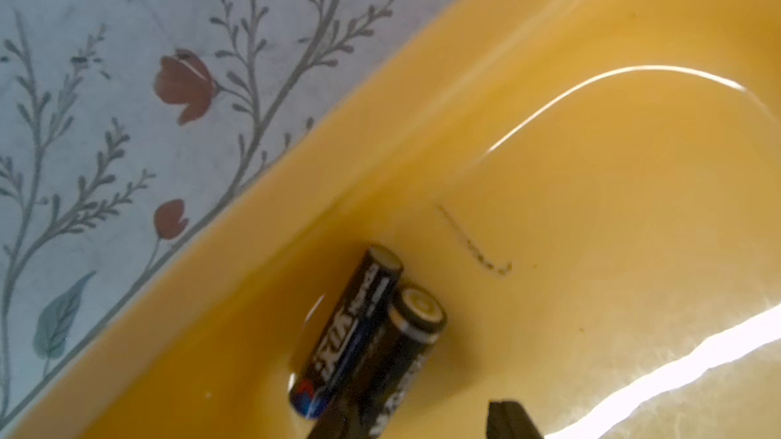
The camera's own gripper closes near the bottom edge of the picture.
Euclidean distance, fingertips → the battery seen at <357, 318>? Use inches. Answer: 1.1
